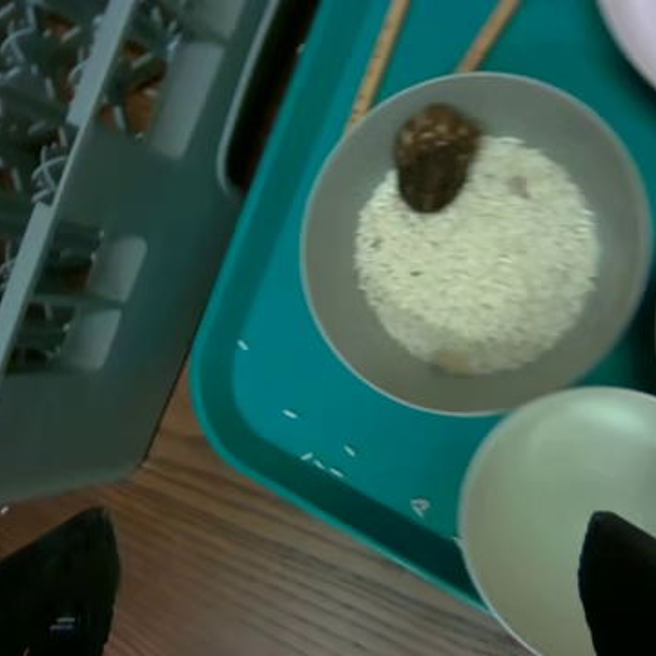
Tell me the sideways offset of the rice seen at (x=480, y=272) relative to the end effector. Answer in inches. Answer in JSON. Use signs: + is left.

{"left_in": -2.1}

Give me the in-plane correction for aiming the gripper at the grey bowl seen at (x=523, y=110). Answer in inches. Answer in JSON. Count left and down as positive.

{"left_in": -2.4, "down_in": -2.1}

my fingertips and the teal tray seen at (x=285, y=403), less than 9 inches apart? Answer in JSON.

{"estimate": true}

In the direction the gripper is pointing, how far off is the rice seen at (x=480, y=272) in inches? Answer in JSON.

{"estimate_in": 6.0}

